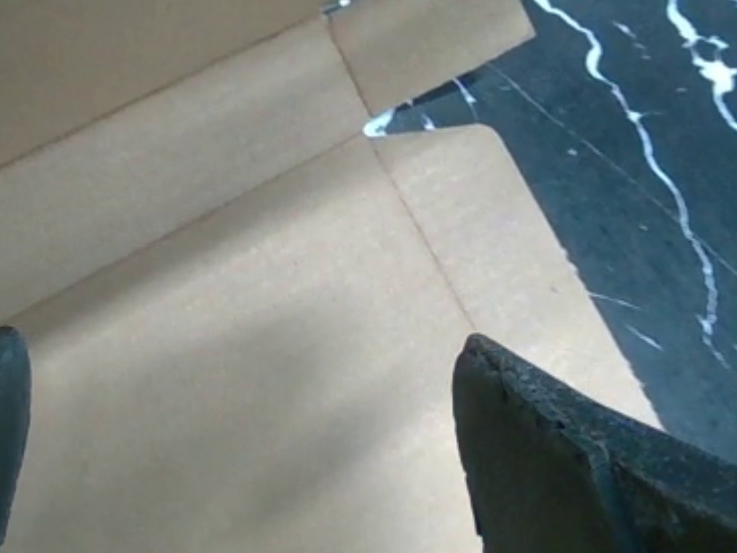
If I'm looking through this camera, how far away is the surface at (127, 439), in inches? Answer: 6.7
How far from the camera would you say the surface at (143, 301) is, in inches? Answer: 6.9
Guess how far the surface at (531, 169) is from the lens. [inches] Answer: 8.3
Give me the range from the camera to the surface at (725, 117). [inches] Answer: 9.2
How far does the surface at (527, 41) lie from the point of view of this shot, in inches? Answer: 8.5
What is the depth value of the surface at (433, 511), in inches? Answer: 7.6
